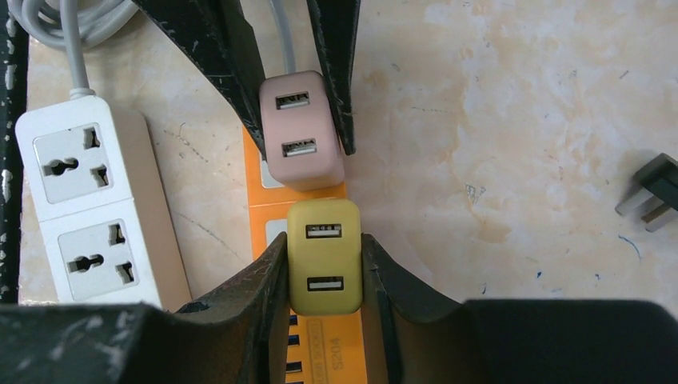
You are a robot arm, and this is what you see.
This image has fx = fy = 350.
Pixel (32, 74): more than 0.09 metres from the lens or not?
yes

Which lies at the greater depth: pixel (581, 37) or pixel (252, 303)?
pixel (581, 37)

Distance of pixel (80, 113) from the lens, in meters? A rough figure will do.
0.17 metres

What's the camera depth reading for pixel (528, 54), in meters? A rough figure will do.
0.21 metres

